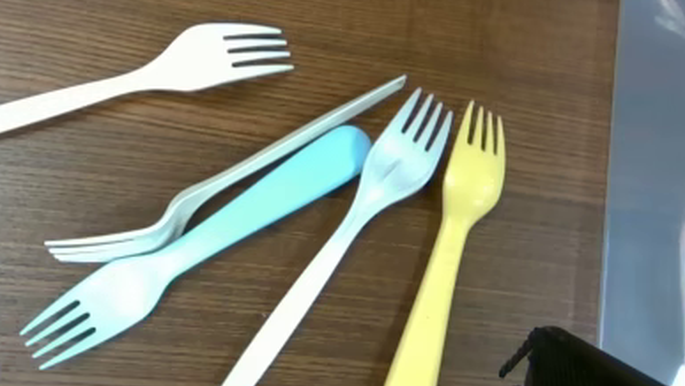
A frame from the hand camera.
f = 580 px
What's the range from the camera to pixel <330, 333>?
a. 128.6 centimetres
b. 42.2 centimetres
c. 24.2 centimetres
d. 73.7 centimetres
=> c
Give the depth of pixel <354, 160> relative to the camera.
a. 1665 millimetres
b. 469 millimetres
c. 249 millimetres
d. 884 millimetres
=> c
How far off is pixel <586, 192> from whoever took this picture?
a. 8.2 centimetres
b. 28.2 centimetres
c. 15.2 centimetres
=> b
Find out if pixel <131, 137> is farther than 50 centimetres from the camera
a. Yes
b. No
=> b
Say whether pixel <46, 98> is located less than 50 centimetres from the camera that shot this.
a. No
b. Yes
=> b
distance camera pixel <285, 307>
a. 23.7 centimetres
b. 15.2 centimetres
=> a
